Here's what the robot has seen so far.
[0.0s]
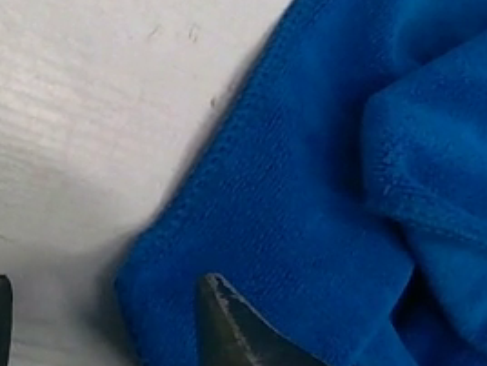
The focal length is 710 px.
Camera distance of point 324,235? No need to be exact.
approx. 186 millimeters
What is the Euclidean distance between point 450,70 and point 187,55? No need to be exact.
approx. 76 millimeters
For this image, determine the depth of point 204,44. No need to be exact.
approx. 178 millimeters
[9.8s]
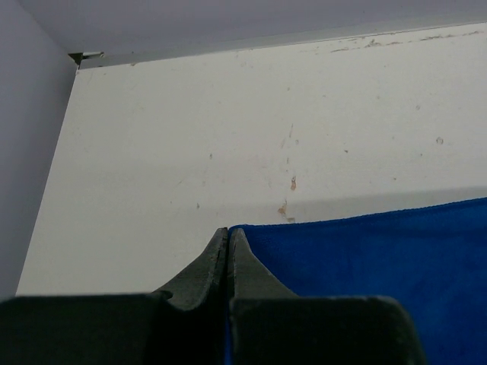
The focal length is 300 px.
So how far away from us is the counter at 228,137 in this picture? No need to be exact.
approx. 356 millimeters
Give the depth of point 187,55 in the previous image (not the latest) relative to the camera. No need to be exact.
approx. 175 millimeters
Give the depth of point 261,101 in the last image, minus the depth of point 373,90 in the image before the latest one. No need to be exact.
161 millimeters
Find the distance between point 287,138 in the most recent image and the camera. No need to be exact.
approx. 344 millimeters
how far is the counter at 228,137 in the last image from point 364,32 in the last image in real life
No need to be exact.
approx. 230 millimeters
